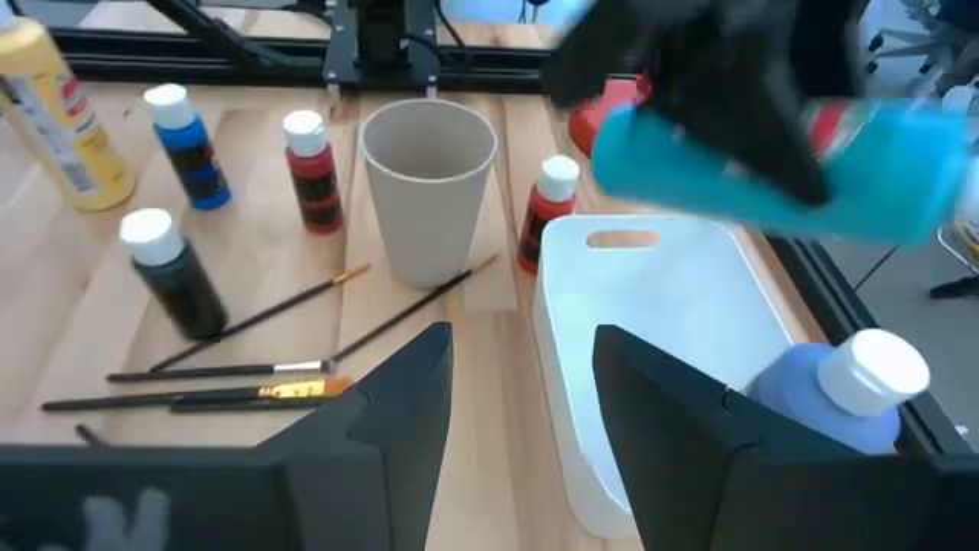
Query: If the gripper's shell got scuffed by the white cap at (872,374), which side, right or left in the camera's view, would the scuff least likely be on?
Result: left
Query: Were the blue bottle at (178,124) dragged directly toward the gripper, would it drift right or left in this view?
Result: right
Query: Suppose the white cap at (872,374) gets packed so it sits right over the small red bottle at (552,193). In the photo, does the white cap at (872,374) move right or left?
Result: left
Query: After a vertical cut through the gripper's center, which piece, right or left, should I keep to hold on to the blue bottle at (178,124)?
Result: left
